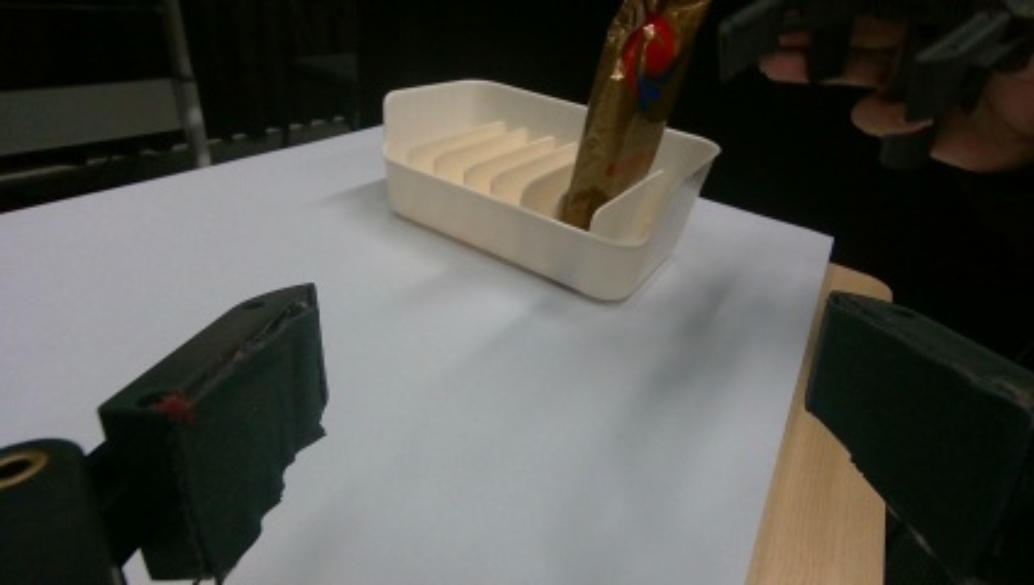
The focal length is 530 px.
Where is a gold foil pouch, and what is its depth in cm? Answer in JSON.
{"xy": [652, 32], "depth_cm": 29.9}
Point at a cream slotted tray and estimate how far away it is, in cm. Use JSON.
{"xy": [484, 137], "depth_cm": 45.2}
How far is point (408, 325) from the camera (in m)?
0.315
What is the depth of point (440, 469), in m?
0.232
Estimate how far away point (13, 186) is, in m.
1.615
